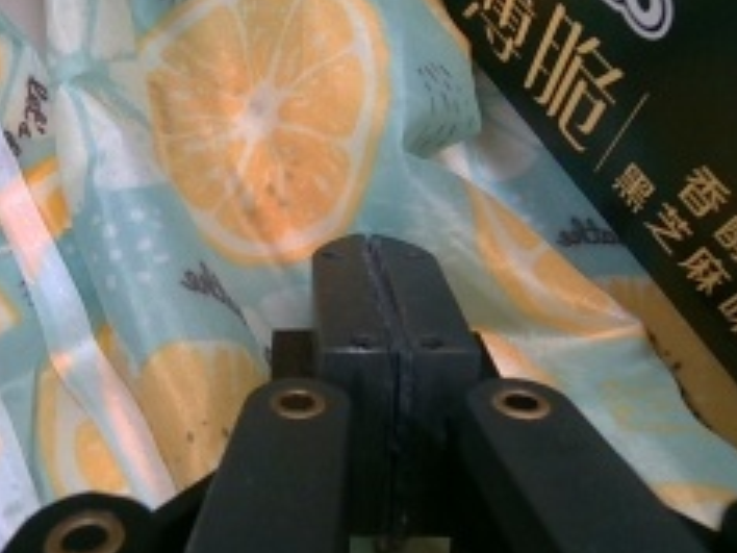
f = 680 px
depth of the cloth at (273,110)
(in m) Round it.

0.11 metres

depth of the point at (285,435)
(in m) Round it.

0.07 metres

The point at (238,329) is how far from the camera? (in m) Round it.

0.09 metres

